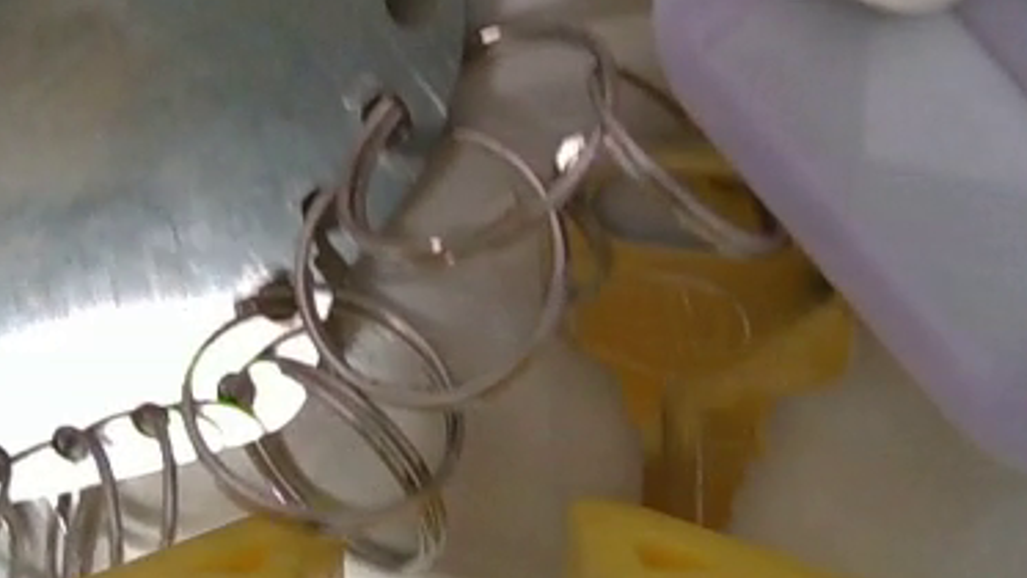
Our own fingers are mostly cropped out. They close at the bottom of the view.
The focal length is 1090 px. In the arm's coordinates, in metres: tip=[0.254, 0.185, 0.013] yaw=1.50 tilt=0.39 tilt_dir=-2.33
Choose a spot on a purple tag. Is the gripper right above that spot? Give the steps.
Purple tag: pixel (970, 213)
Spot straight below the gripper: (470, 521)
Gap right in the image ≈ 0.039 m
Gap up in the image ≈ 0.033 m
Image right, in the arm's axes = (cos(yaw), sin(yaw)) = (cos(1.50), sin(1.50)) = (0.071, 0.997)
Image up, in the arm's axes = (-sin(yaw), cos(yaw)) = (-0.997, 0.071)
Move = gap right · image right + gap up · image up = 0.039 · (0.071, 0.997) + 0.033 · (-0.997, 0.071) = (-0.030, 0.041) m
Target = tip + move = (0.254, 0.185) + (-0.030, 0.041) = (0.224, 0.226) m
Length of the move = √((-0.030)² + 0.041²) = 0.051 m
Lined up (within 0.02 m)? 0.051 ≥ 0.02, so no
